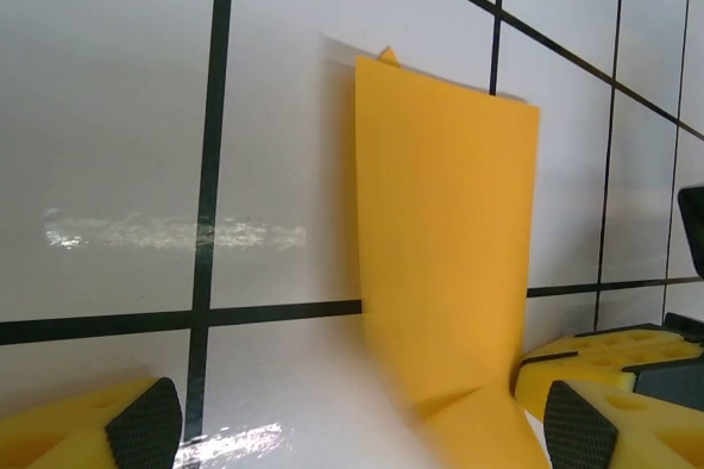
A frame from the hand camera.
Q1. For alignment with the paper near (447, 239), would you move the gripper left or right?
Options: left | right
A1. right

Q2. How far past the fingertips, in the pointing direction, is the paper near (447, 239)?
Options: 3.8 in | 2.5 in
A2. 2.5 in

